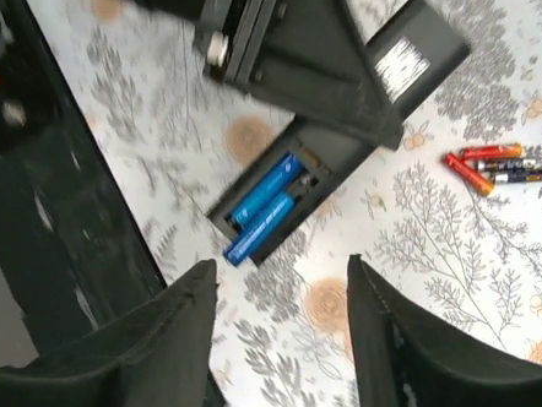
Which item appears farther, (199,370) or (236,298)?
(236,298)

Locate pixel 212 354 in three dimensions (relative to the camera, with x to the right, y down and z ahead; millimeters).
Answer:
(-46, 119, 380)

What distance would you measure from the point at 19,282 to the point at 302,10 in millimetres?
335

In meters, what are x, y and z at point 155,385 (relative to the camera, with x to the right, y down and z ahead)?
(-0.019, 0.030, 0.080)

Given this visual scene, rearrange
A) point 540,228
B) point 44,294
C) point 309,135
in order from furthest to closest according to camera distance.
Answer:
point 44,294
point 540,228
point 309,135

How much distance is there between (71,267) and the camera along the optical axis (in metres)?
0.404

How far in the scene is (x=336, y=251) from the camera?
375 millimetres

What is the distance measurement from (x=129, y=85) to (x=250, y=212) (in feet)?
0.763

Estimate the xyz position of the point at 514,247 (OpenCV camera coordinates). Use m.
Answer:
(0.184, 0.033, 0.357)

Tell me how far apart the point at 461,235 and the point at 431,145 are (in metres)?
0.074

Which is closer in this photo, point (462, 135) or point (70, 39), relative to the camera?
point (462, 135)

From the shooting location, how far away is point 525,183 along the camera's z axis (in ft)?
1.177

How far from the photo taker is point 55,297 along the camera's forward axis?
403 millimetres

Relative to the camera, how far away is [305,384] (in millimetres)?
368

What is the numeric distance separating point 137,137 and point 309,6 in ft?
0.768

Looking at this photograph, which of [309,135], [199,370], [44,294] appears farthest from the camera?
[44,294]

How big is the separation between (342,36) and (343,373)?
0.255m

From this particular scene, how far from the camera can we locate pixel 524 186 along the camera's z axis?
360mm

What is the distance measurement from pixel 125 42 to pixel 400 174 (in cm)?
25.7

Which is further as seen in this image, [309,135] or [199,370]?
[309,135]

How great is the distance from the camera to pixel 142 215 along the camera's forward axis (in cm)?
39.9

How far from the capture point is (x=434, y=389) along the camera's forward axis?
0.204 feet

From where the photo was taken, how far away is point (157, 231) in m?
0.396
